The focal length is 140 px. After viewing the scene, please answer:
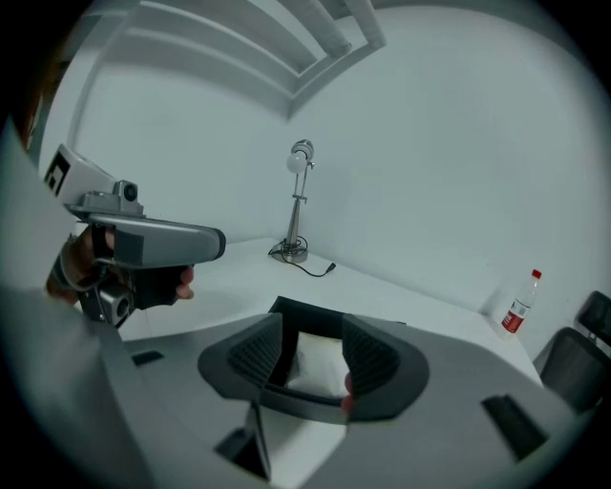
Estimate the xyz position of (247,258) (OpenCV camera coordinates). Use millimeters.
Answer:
(-231, 58, 525)

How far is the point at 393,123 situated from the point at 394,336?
66.8 centimetres

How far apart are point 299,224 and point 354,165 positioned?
15.11 inches

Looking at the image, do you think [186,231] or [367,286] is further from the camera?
[367,286]

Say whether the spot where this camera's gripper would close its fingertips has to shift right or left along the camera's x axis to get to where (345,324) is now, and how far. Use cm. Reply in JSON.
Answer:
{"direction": "right", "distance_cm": 3.5}

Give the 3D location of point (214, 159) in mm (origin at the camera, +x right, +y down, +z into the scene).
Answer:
(-390, -350, 486)

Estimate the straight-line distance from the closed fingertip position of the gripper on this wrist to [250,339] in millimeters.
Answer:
51

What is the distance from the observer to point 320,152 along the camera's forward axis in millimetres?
607

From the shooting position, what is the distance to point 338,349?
6.47 inches

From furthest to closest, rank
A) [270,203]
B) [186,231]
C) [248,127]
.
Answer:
[270,203]
[248,127]
[186,231]

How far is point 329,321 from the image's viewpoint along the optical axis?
7.55 inches

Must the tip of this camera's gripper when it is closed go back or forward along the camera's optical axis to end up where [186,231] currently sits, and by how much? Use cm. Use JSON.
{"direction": "back", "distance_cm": 2.5}

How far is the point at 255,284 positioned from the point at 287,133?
804mm

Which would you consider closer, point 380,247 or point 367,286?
point 367,286

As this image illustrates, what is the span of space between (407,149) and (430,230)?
0.299 metres

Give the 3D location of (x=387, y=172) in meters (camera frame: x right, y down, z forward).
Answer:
(0.290, -0.261, 0.461)

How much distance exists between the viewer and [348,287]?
17.36 inches

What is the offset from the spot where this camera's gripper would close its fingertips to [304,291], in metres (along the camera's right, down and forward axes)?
(-0.005, 0.082, 0.283)

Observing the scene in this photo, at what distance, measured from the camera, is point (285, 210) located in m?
0.787

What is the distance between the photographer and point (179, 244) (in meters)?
0.080

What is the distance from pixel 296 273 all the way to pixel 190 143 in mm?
638

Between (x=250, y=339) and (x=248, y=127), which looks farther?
(x=248, y=127)

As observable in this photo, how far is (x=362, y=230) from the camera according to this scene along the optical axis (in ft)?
1.816

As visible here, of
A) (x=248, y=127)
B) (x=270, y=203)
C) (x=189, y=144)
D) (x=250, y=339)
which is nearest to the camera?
(x=250, y=339)

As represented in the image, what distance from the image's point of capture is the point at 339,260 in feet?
2.076

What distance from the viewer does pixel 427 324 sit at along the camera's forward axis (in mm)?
289

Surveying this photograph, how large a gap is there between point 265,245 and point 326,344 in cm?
57.1
